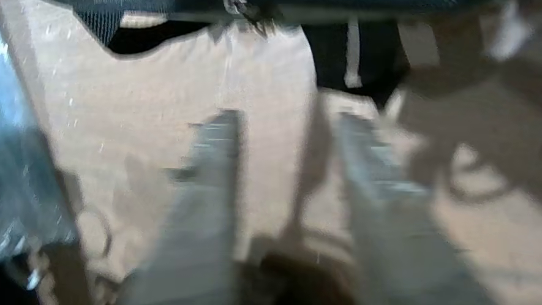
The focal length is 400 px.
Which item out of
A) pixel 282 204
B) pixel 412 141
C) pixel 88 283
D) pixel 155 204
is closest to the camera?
pixel 412 141

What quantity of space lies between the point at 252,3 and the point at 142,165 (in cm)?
34.1

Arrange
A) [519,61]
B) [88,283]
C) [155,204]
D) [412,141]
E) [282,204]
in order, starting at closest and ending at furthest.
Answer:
1. [519,61]
2. [412,141]
3. [282,204]
4. [155,204]
5. [88,283]

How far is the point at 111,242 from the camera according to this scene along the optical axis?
55.2cm

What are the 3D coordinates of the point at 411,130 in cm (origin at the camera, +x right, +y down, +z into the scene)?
(10.7, -1.7, 30.6)

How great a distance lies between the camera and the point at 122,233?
53.0cm

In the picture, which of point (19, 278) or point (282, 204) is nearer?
point (282, 204)

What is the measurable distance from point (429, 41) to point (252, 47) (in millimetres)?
140

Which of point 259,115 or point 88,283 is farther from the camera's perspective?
point 88,283

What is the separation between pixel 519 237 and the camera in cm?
30.2

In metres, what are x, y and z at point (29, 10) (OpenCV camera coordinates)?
(-0.280, -0.164, 0.444)

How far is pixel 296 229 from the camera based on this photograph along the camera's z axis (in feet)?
1.29

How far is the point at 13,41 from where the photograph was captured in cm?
47.1

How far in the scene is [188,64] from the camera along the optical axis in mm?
373

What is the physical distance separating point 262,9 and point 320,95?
17.4 cm

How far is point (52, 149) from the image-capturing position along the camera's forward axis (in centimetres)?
52.4

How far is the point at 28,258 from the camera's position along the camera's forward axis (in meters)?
0.69

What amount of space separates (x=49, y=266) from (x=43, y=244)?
0.12m

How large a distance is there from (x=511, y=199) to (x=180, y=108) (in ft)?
0.97

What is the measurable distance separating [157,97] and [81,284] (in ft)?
1.36

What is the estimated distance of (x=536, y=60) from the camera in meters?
0.26

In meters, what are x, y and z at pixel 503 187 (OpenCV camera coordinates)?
(0.169, 0.026, 0.293)
